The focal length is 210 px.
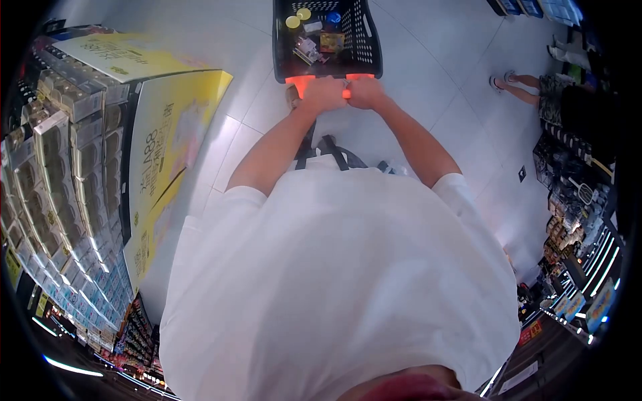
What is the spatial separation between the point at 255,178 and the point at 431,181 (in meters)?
0.30

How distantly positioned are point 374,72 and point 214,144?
1174 mm

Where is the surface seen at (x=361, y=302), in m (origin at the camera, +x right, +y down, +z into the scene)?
(0.040, 0.099, 0.159)

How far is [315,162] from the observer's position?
537 mm

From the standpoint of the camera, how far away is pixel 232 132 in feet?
4.31

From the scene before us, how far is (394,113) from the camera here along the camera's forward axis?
0.41 metres

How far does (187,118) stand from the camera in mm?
983

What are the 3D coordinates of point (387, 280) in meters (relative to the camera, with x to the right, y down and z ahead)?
(0.070, 0.089, 0.179)

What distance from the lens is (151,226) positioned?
105.4 centimetres

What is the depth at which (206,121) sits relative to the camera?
1202 millimetres

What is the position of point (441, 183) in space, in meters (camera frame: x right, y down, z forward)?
(0.203, -0.009, 0.290)

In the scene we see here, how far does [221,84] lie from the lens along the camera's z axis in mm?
1100

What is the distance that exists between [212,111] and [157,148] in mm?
554

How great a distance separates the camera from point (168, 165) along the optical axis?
0.99m

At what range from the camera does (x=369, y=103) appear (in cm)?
44.4
